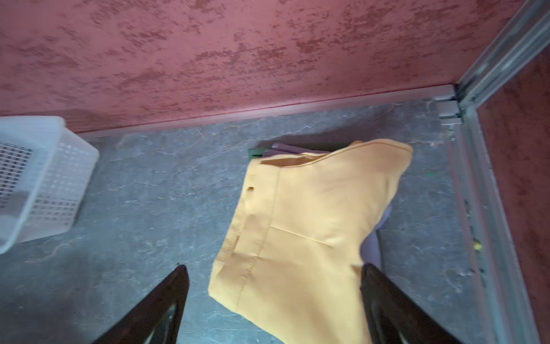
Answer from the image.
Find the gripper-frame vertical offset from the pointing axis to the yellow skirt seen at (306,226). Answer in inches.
Down 3.3 in.
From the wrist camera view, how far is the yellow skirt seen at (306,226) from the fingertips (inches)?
Roughly 6.2 in.
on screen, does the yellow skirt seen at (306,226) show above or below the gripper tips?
Above.
